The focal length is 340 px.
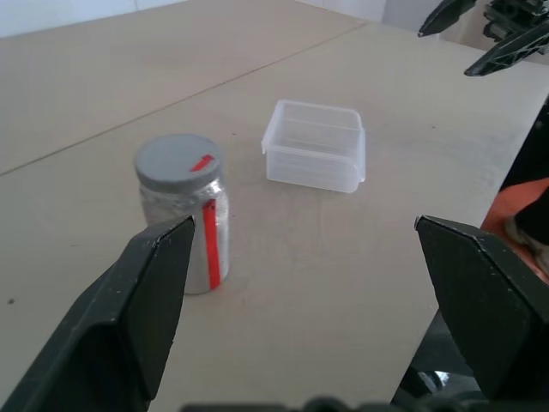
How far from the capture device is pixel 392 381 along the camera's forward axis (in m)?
0.206

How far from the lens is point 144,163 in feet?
0.633

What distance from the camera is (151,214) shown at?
0.203m

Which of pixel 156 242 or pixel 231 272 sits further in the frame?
pixel 231 272

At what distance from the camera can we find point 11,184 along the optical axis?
312mm

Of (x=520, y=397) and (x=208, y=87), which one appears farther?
(x=208, y=87)

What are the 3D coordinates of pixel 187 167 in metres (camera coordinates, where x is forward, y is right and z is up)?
(0.192, -0.049, 0.022)

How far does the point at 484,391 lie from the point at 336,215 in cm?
23.9

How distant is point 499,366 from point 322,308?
0.579 feet

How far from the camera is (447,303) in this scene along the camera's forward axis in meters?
0.086

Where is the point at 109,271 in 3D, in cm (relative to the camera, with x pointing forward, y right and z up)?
(6.7, -3.3, -1.3)

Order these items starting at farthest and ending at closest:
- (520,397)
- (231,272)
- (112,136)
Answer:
(112,136) > (231,272) > (520,397)

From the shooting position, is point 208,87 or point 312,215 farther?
point 208,87

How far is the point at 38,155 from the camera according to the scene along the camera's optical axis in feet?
1.137

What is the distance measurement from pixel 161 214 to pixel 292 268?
0.112 m

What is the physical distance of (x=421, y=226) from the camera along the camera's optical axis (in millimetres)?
102

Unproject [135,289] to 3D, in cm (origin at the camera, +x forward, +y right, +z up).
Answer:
(6.3, -2.6, -1.6)

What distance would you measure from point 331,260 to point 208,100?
0.285 m

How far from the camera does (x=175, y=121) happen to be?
1.330ft

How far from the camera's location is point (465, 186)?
34.8cm

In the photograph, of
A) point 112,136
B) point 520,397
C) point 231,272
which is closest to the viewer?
point 520,397

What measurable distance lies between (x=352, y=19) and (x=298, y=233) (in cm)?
68.4

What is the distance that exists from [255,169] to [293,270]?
4.95 inches
